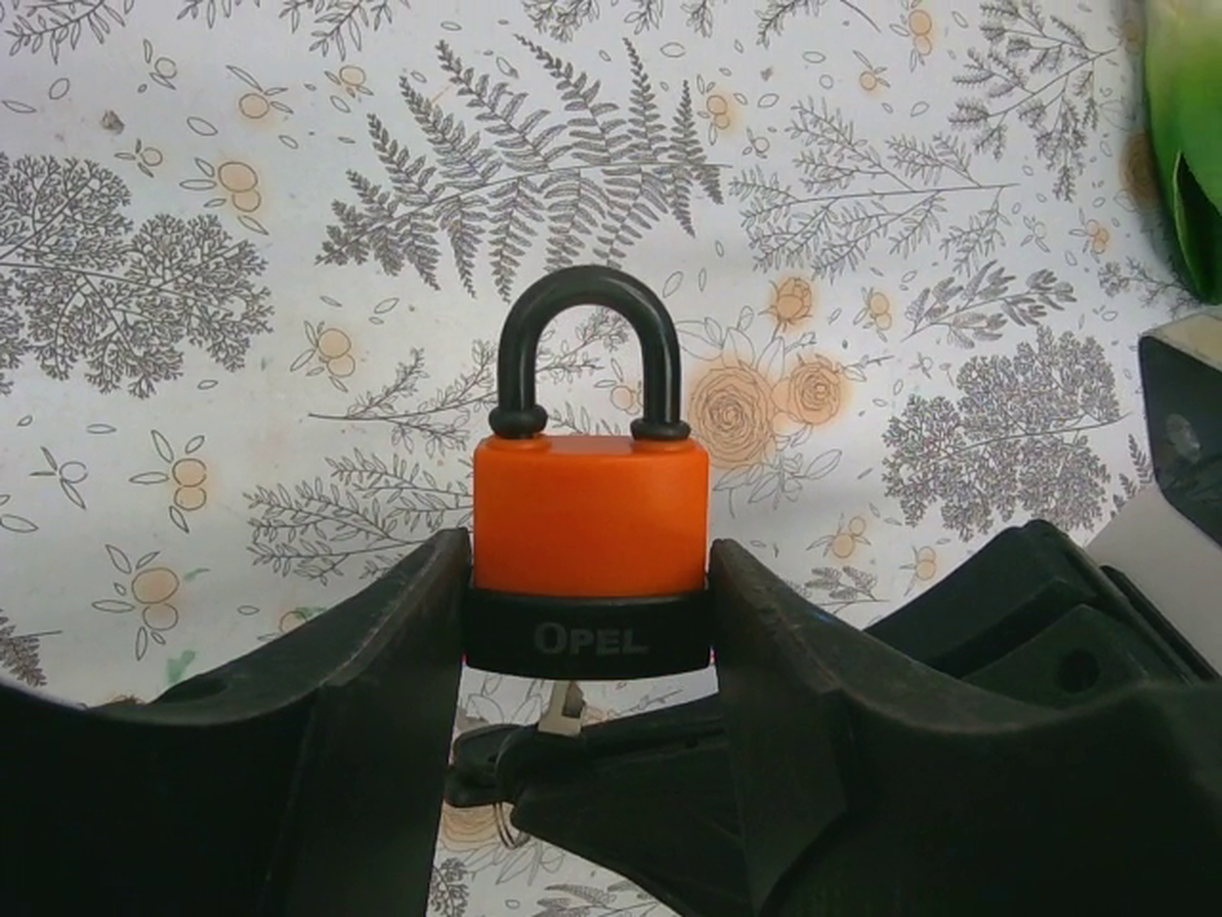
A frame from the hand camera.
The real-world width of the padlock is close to 4.1 cm.
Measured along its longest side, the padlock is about 7.1 cm.
